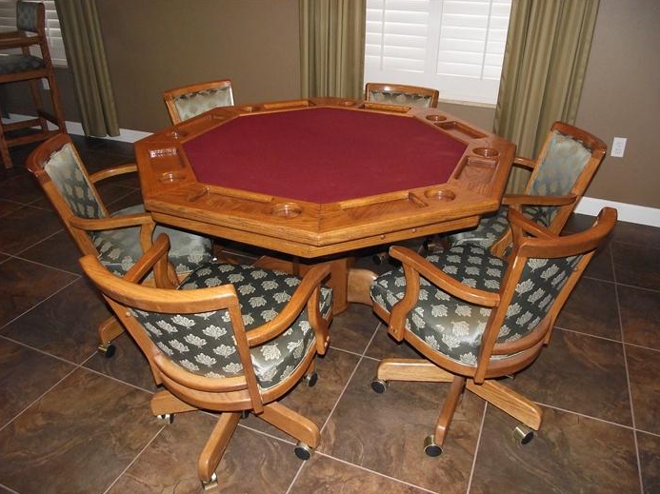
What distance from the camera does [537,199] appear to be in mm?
2073

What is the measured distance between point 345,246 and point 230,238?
383 mm

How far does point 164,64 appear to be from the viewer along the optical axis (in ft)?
14.0

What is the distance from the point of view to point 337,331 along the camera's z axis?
240cm

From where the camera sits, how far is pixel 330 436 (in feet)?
6.16

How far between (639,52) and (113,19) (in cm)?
390

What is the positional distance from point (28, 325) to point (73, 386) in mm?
542

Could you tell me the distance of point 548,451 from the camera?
5.97ft

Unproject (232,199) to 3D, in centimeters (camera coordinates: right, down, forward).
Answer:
(-33, -16, 175)

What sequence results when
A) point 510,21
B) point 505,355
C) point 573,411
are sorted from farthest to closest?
1. point 510,21
2. point 573,411
3. point 505,355

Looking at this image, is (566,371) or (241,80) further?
(241,80)

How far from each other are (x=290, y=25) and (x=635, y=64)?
222 cm

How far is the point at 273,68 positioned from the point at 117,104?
168 centimetres

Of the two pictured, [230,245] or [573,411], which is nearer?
[573,411]

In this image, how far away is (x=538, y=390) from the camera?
6.80 ft

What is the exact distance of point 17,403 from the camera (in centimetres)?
202

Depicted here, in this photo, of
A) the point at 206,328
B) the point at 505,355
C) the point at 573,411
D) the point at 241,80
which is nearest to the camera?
the point at 206,328

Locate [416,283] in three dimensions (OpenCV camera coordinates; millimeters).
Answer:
(282, 118, 1674)

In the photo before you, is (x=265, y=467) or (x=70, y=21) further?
(x=70, y=21)

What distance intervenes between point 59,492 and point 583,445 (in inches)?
70.9

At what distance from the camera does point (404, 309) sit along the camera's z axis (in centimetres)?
174

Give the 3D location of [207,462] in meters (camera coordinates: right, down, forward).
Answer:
(-0.39, 0.69, 1.65)

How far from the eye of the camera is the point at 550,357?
2.24 m
